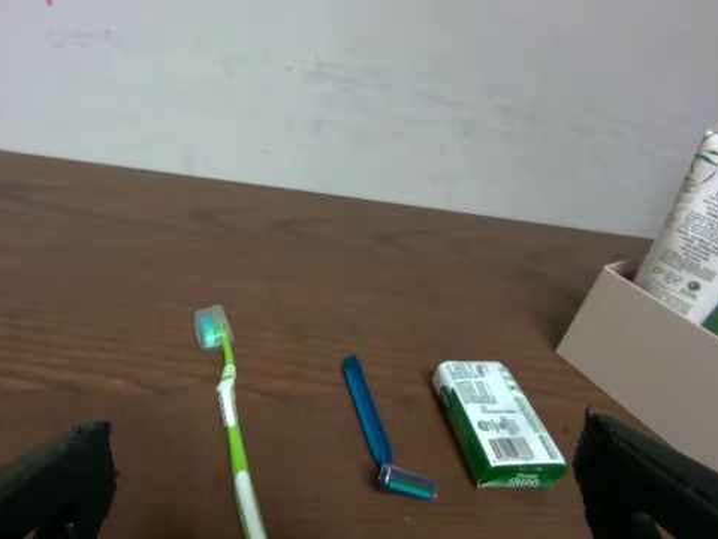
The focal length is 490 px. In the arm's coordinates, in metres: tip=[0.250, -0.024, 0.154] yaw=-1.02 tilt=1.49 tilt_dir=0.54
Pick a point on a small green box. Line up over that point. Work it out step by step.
Small green box: at (509, 449)
Where the gripper would land: below the image
Offset right in the image ≈ 0.137 m
Offset up in the image ≈ 0.128 m
Image right, in the arm's axes = (cos(yaw), sin(yaw)) = (cos(-1.02), sin(-1.02)) = (0.523, -0.852)
Image up, in the arm's axes = (-sin(yaw), cos(yaw)) = (0.852, 0.523)
Move = offset right × image right + offset up × image up = 0.137 × (0.523, -0.852) + 0.128 × (0.852, 0.523) = (0.181, -0.050) m
New position = tip + move = (0.250, -0.024) + (0.181, -0.050) = (0.431, -0.074) m
Distance to move = √(0.181² + (-0.050)²) = 0.188 m
Already lined up (within 0.02 m)? 0.188 ≥ 0.02, so no
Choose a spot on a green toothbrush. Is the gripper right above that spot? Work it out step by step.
Green toothbrush: at (214, 331)
Where the gripper would land: below the image
Offset right in the image ≈ -0.054 m
Offset up in the image ≈ 0.209 m
Image right, in the arm's axes = (cos(yaw), sin(yaw)) = (cos(-1.02), sin(-1.02)) = (0.523, -0.852)
Image up, in the arm's axes = (-sin(yaw), cos(yaw)) = (0.852, 0.523)
Move = offset right × image right + offset up × image up = -0.054 × (0.523, -0.852) + 0.209 × (0.852, 0.523) = (0.150, 0.155) m
New position = tip + move = (0.250, -0.024) + (0.150, 0.155) = (0.400, 0.131) m
Distance to move = √(0.150² + 0.155²) = 0.216 m
Lined up (within 0.02 m)? 0.216 ≥ 0.02, so no
